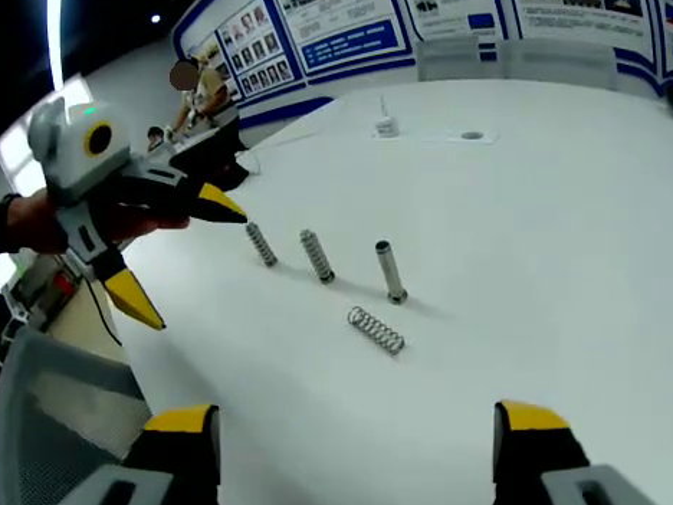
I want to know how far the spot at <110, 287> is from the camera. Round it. 15 cm
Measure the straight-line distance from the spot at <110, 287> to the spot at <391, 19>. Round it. 246 cm
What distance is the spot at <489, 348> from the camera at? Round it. 18 cm
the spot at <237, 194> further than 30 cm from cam yes
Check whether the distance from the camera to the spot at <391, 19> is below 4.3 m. yes
